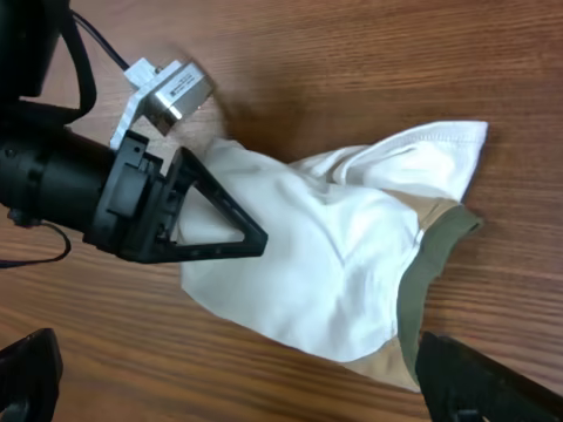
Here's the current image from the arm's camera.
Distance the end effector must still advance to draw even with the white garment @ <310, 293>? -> about 0.121 metres
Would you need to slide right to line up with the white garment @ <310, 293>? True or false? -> true
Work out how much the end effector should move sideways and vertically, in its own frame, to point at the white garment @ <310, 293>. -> 0.038 metres right, 0.074 metres down
